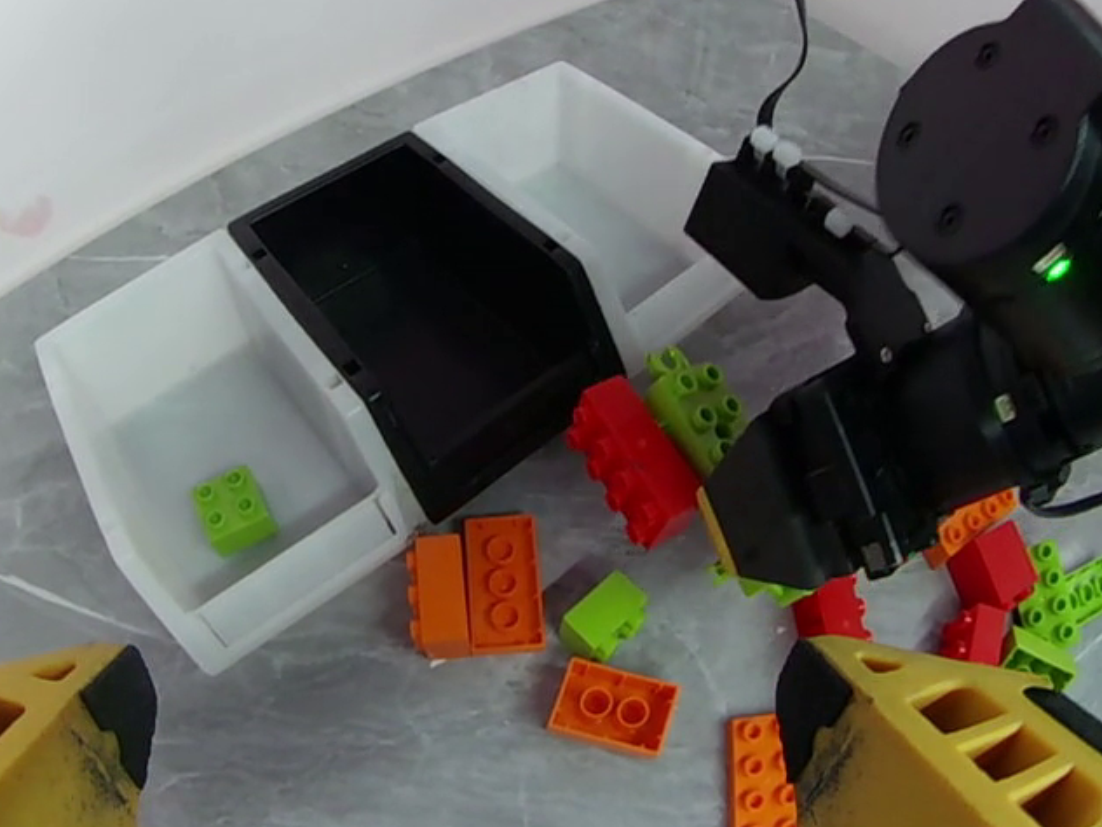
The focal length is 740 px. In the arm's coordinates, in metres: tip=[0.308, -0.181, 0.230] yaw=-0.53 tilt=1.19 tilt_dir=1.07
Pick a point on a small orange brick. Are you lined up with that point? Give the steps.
Small orange brick: at (438, 627)
Going straight down, the gripper lands at: (498, 795)
Offset right in the image ≈ -0.023 m
Offset up in the image ≈ 0.070 m
Image right, in the arm's axes = (cos(yaw), sin(yaw)) = (cos(-0.53), sin(-0.53)) = (0.863, -0.506)
Image up, in the arm's axes = (-sin(yaw), cos(yaw)) = (0.506, 0.863)
Move = offset right × image right + offset up × image up = -0.023 × (0.863, -0.506) + 0.070 × (0.506, 0.863) = (0.016, 0.072) m
New position = tip + move = (0.308, -0.181) + (0.016, 0.072) = (0.324, -0.109) m
Length of the move = √(0.016² + 0.072²) = 0.074 m
Lined up (within 0.02 m)? 0.074 ≥ 0.02, so no
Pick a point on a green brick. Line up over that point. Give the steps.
Green brick: at (231, 505)
Going straight down, the gripper lands at: (498, 795)
Offset right in the image ≈ -0.125 m
Offset up in the image ≈ 0.131 m
Image right, in the arm's axes = (cos(yaw), sin(yaw)) = (cos(-0.53), sin(-0.53)) = (0.863, -0.506)
Image up, in the arm's axes = (-sin(yaw), cos(yaw)) = (0.506, 0.863)
Move = offset right × image right + offset up × image up = -0.125 × (0.863, -0.506) + 0.131 × (0.506, 0.863) = (-0.042, 0.176) m
New position = tip + move = (0.308, -0.181) + (-0.042, 0.176) = (0.266, -0.005) m
Length of the move = √((-0.042)² + 0.176²) = 0.181 m
Lined up before moving (within 0.02 m)? 0.181 ≥ 0.02, so no
